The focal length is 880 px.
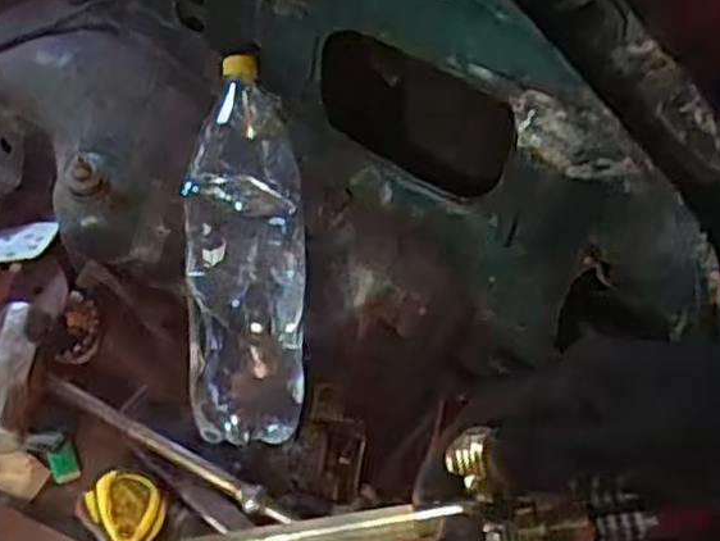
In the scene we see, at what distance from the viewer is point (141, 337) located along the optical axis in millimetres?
855

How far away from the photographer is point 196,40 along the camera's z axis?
0.862m

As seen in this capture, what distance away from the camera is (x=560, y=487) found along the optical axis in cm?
35.5

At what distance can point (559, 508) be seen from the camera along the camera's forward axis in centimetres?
35.7

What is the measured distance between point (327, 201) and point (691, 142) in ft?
1.077

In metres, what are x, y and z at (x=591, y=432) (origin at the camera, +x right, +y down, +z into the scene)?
(0.090, 0.064, 0.361)

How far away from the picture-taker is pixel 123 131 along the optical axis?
83.3 centimetres

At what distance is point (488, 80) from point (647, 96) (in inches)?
4.84

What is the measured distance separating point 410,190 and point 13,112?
1.420 ft

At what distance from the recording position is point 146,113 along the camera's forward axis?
829mm

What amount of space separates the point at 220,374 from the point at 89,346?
0.446 feet

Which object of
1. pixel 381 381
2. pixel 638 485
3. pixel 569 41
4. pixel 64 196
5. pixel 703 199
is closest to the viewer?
pixel 638 485

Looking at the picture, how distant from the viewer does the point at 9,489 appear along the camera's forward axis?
0.738 m

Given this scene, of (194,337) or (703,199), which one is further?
(194,337)

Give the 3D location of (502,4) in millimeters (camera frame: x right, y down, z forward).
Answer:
(88, -166, 563)

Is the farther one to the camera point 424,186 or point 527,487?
point 424,186

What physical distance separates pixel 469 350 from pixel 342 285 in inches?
5.18

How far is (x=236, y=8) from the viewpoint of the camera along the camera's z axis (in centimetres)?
77.8

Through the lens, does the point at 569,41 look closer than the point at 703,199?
Yes

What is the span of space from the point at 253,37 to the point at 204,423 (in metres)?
0.354

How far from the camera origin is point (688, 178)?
63.0 cm

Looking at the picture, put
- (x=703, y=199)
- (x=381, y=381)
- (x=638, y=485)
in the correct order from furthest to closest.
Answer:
(x=381, y=381) > (x=703, y=199) > (x=638, y=485)

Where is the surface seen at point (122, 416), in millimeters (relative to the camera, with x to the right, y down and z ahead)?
(-211, 130, 764)
